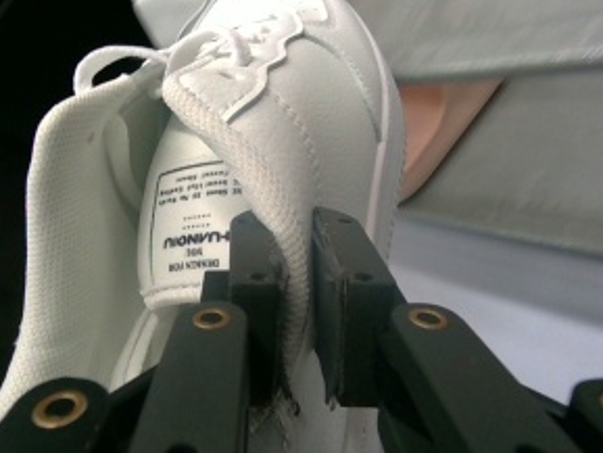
Work out whether the printed tongue label at pixel (190,224) or point (499,36) is the more distant one.
Answer: Point (499,36).
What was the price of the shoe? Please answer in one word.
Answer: Unknown
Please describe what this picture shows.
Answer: The picture shows a black gripper with its jaws closed around the edge of a white lace-up shoe, with grey material in the background.
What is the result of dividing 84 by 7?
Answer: The result is 12.
How far into the scene is point (416,9), counting from the camera? Don't use digits.
Answer: Twenty-six centimetres.
How far is it from the printed tongue label at pixel (190,224) over to point (1,253)? Don't use digits.
Answer: One hundred thirty centimetres.
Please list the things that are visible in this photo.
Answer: A white lace-up shoe, a black gripper and some grey material are visible.
